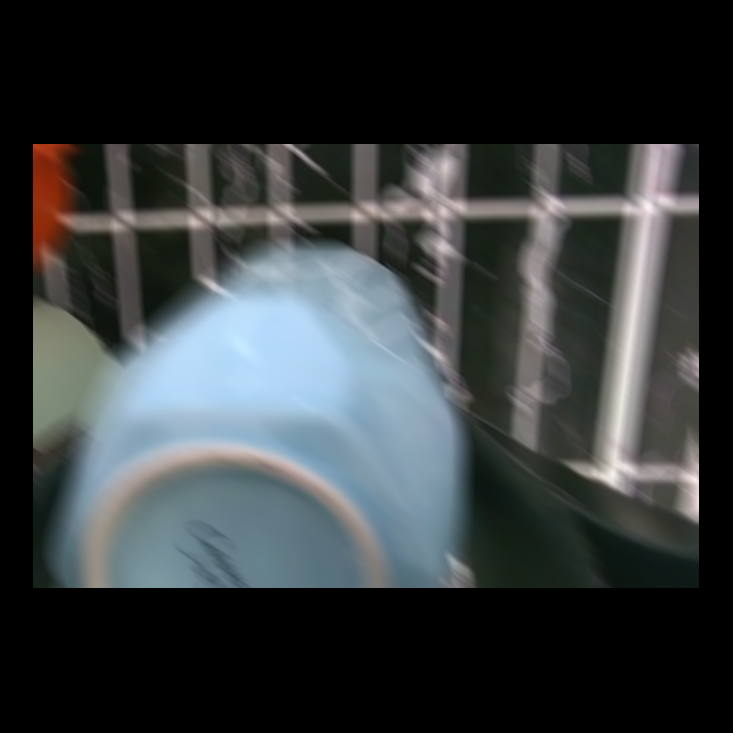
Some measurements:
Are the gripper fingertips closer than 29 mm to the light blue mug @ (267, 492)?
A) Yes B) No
B
